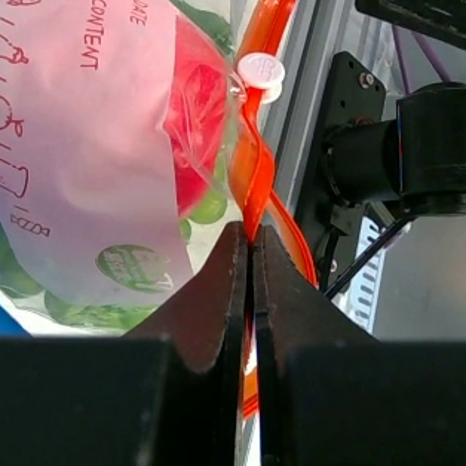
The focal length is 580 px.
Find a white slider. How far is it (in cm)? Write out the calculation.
Pixel: (260, 71)
Endpoints: (241, 79), (282, 79)
Span in pixels = 282 - 241 = 41 px
True span: about 1.2 cm
Distance = focal length * true span / span in pixels = 580 * 1.2 / 41 = 17.0 cm
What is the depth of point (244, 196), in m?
0.135
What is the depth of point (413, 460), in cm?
3.0
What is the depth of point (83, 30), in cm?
14.3
